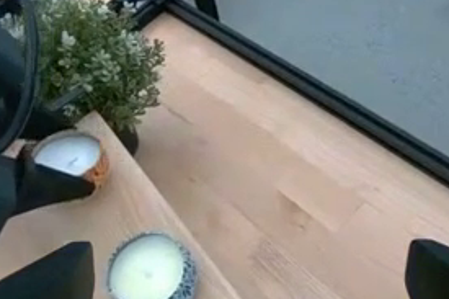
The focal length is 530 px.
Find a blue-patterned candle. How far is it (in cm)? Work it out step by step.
Location: (147, 280)
Opposite edges: (106, 276), (196, 276)
Size in pixels = 196 - 106 = 90 px
True size ≈ 6.4 cm
Depth = focal length * true size / size in pixels = 530 * 6.4 / 90 = 37.7 cm
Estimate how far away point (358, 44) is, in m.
1.800
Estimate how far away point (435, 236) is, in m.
0.511
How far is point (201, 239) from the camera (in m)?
0.574
